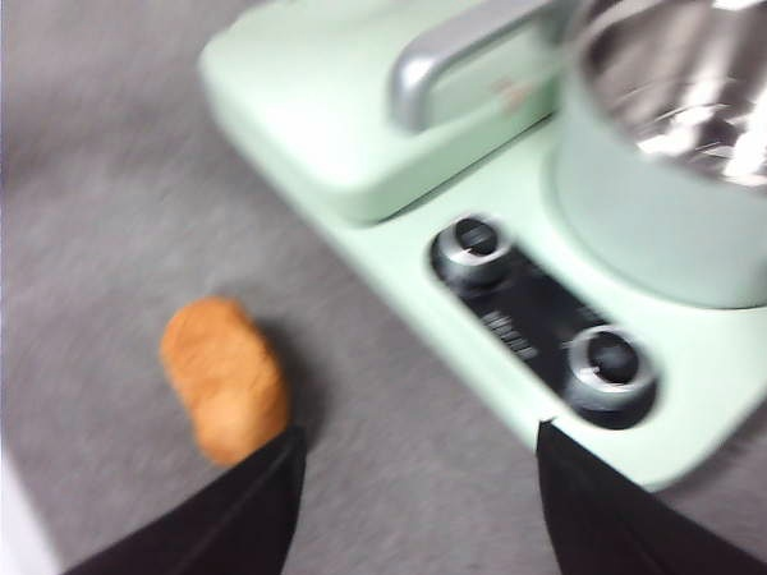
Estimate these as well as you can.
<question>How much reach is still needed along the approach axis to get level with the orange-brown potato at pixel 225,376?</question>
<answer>14.4 centimeters</answer>
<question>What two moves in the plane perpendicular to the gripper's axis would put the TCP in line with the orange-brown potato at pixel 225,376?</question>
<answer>9.4 centimeters to the left; 6.1 centimeters down</answer>
